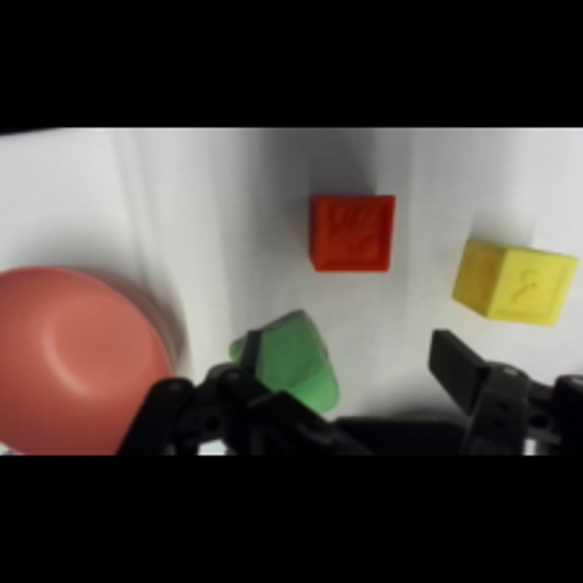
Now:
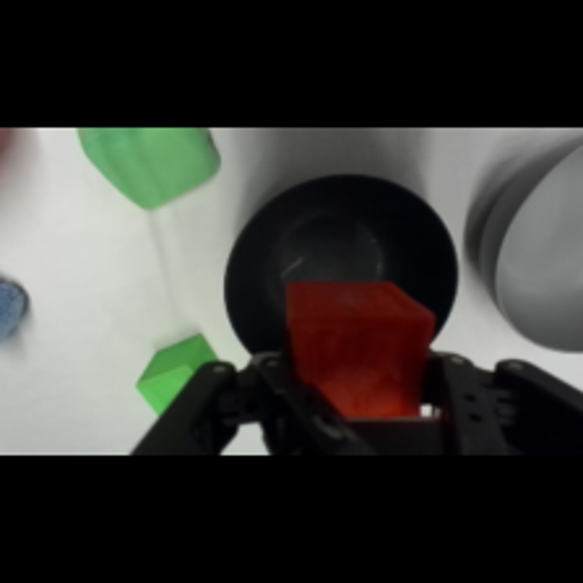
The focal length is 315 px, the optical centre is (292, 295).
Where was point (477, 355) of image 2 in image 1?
out of view
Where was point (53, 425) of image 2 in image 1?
out of view
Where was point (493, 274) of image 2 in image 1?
out of view
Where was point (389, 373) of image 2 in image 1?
out of view
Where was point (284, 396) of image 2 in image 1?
on the gripper
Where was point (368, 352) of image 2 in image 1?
out of view
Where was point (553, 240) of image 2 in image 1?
out of view
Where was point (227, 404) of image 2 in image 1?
on the gripper
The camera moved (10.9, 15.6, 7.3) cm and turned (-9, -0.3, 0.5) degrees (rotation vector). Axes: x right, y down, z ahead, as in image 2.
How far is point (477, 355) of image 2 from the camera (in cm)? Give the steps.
Same point in image 1: out of view, so can't triangulate
Depth by eye: about 33.7 cm
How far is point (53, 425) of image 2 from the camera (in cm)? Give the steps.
Same point in image 1: out of view, so can't triangulate
Depth by eye: about 37.8 cm
